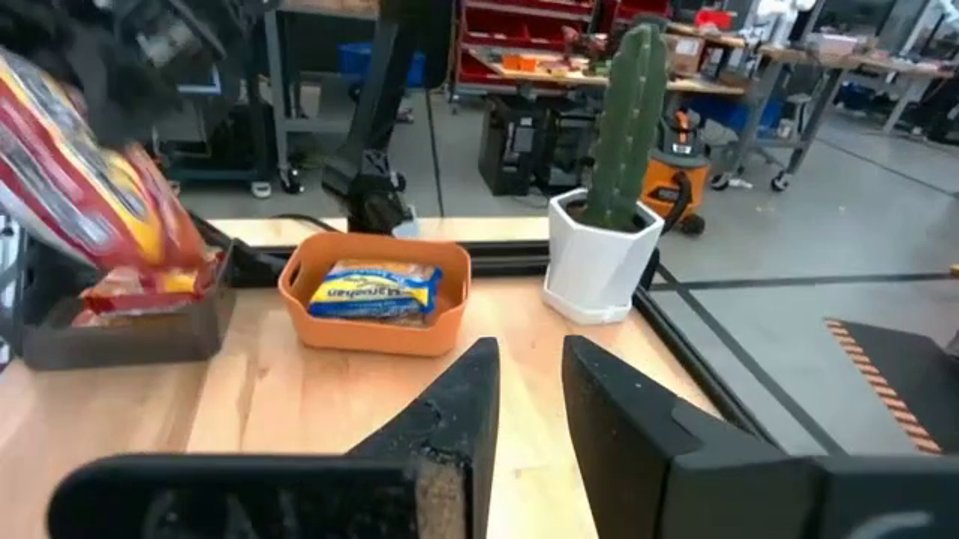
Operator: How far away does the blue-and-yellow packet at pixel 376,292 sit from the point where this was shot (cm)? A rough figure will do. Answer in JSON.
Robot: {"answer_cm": 52}
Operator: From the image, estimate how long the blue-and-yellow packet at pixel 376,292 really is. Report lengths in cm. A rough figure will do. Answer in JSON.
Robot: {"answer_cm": 13}
